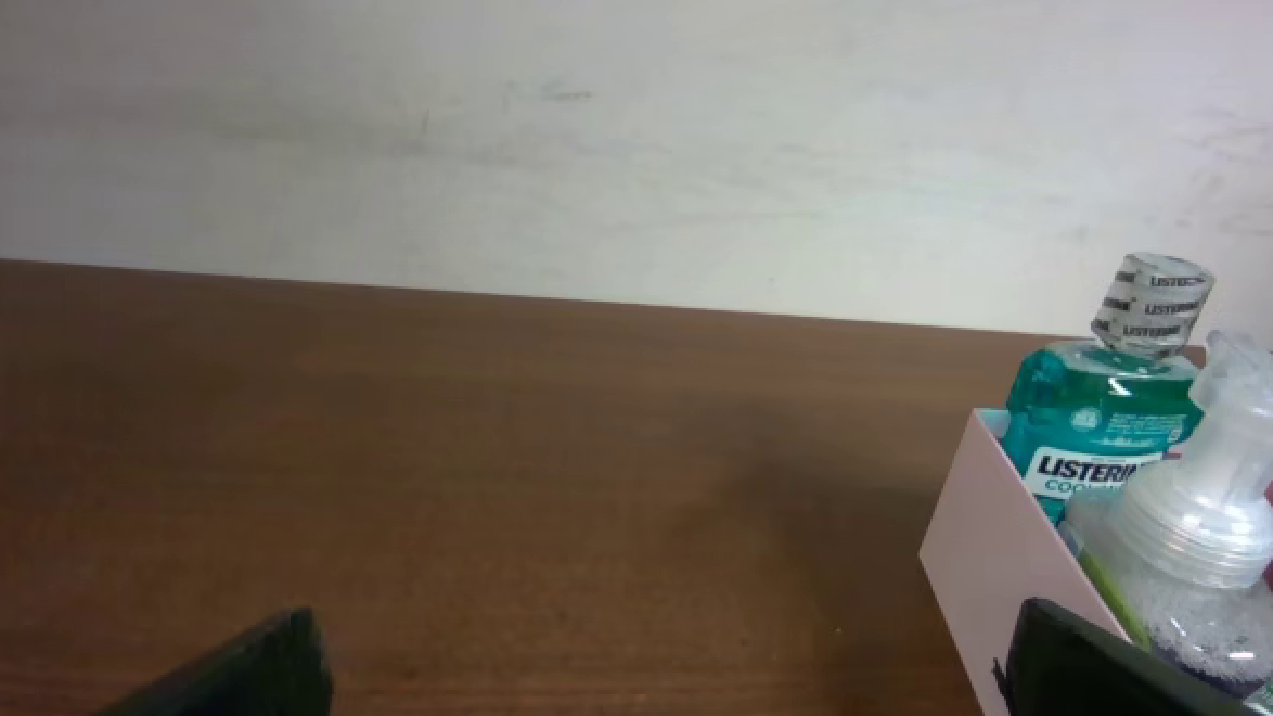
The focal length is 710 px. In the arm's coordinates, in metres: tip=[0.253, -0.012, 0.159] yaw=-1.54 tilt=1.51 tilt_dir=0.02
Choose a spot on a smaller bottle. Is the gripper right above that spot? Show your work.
Smaller bottle: at (1176, 541)
Going straight down, the gripper lands: below the picture
Gap right in the picture ≈ 0.161 m
Gap up in the picture ≈ 0.097 m
Picture right, in the arm's axes = (cos(yaw), sin(yaw)) = (cos(-1.54), sin(-1.54)) = (0.031, -1.000)
Picture up, in the arm's axes = (-sin(yaw), cos(yaw)) = (1.000, 0.031)
Move = gap right · picture right + gap up · picture up = 0.161 · (0.031, -1.000) + 0.097 · (1.000, 0.031) = (0.102, -0.158) m
Goal = tip + move = (0.253, -0.012) + (0.102, -0.158) = (0.355, -0.170) m
Length of the move = √(0.102² + (-0.158)²) = 0.188 m
Lined up (within 0.02 m)? 0.188 ≥ 0.02, so no
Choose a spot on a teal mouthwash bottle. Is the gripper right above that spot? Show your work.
Teal mouthwash bottle: at (1102, 411)
Going straight down, the gripper lands: below the picture
Gap right in the picture ≈ 0.178 m
Gap up in the picture ≈ 0.175 m
Picture right, in the arm's axes = (cos(yaw), sin(yaw)) = (cos(-1.54), sin(-1.54)) = (0.031, -1.000)
Picture up, in the arm's axes = (-sin(yaw), cos(yaw)) = (1.000, 0.031)
Move = gap right · picture right + gap up · picture up = 0.178 · (0.031, -1.000) + 0.175 · (1.000, 0.031) = (0.181, -0.173) m
Goal = tip + move = (0.253, -0.012) + (0.181, -0.173) = (0.434, -0.185) m
Length of the move = √(0.181² + (-0.173)²) = 0.250 m
Lined up (within 0.02 m)? 0.250 ≥ 0.02, so no
